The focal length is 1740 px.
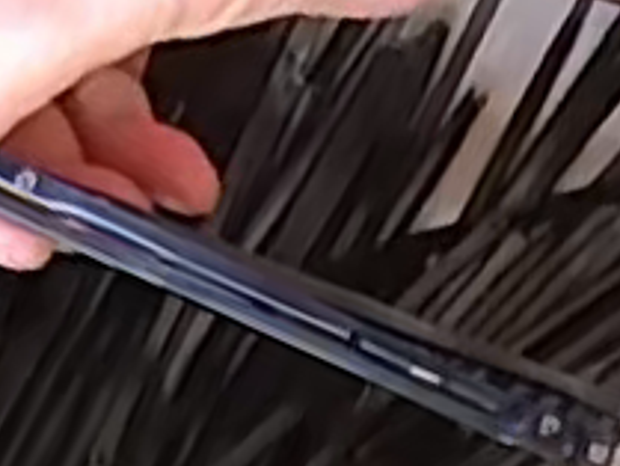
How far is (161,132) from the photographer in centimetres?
28.2

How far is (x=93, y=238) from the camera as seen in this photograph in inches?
10.13

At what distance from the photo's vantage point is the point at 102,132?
0.909ft

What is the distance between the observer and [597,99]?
32.9cm

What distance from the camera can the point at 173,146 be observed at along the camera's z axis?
280mm

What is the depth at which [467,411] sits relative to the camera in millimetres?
263

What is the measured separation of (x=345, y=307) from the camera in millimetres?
262

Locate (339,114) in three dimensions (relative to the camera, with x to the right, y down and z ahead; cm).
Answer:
(0.5, -2.1, 31.1)

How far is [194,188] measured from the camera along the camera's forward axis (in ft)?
0.906

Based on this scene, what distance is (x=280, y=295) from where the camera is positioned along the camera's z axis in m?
0.260
